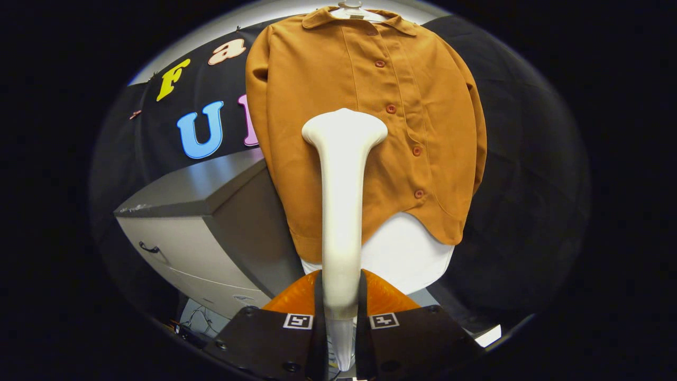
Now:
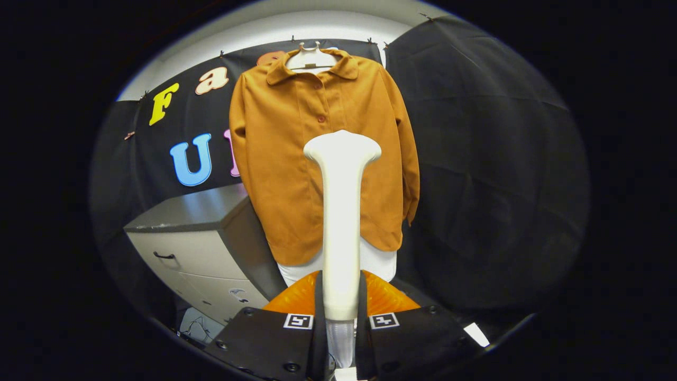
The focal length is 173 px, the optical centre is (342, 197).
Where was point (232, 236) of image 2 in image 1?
[228, 223]
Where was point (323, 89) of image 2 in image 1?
[380, 36]
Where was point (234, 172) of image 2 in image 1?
[248, 141]
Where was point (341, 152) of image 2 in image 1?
moved
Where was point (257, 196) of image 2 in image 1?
[278, 160]
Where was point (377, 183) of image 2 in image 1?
[450, 155]
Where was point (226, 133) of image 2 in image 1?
[241, 99]
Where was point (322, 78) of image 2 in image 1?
[376, 27]
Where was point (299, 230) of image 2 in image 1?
hidden
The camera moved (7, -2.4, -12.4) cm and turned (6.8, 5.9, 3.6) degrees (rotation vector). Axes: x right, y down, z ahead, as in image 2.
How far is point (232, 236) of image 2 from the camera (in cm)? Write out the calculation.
Match in image 1: (228, 223)
Lens distortion: too large to triangulate
Estimated depth ≈ 25.4 cm
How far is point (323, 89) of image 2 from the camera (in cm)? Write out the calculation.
Match in image 1: (380, 36)
Lens distortion: too large to triangulate
Estimated depth ≈ 31.8 cm
